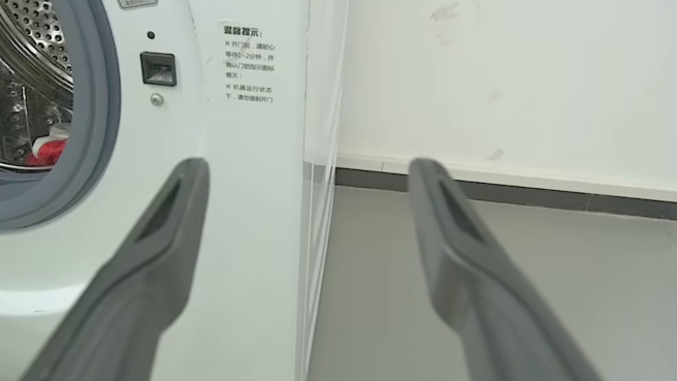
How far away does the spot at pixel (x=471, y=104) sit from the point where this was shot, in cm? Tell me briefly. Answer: Estimated at 93.7 cm.
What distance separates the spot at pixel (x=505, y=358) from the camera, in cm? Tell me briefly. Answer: 7.4 cm or so.
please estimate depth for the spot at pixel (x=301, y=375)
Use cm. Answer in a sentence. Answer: It's about 54.7 cm away.
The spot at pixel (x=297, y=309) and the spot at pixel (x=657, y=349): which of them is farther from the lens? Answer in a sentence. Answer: The spot at pixel (x=657, y=349) is the farther one.
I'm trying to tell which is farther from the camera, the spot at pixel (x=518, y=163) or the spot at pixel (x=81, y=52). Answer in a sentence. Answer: The spot at pixel (x=518, y=163) is further away.
